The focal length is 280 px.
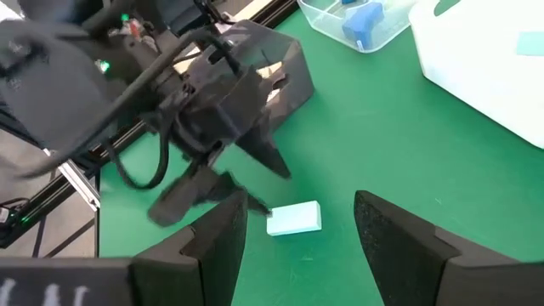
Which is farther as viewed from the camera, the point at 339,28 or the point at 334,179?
the point at 339,28

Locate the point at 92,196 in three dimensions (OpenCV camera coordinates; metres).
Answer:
(-0.365, 0.086, 0.550)

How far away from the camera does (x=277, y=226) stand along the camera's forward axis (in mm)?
318

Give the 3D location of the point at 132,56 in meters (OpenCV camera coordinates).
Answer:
(-0.105, -0.073, 0.204)

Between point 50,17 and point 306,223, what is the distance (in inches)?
11.15

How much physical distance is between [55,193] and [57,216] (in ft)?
0.21

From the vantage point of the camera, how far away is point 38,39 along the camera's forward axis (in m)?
0.15

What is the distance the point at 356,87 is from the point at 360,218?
321 mm

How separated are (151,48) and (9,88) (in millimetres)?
100

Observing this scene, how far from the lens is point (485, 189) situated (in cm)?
24.8

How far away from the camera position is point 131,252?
1.409ft

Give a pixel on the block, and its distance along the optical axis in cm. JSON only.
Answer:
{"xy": [294, 218], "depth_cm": 31.1}

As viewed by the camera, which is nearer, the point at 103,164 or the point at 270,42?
the point at 270,42

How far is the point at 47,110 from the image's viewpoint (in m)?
0.17

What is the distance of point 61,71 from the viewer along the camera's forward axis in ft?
0.52

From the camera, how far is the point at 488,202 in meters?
0.24

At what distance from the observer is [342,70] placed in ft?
1.37

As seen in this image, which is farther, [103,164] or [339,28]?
[103,164]
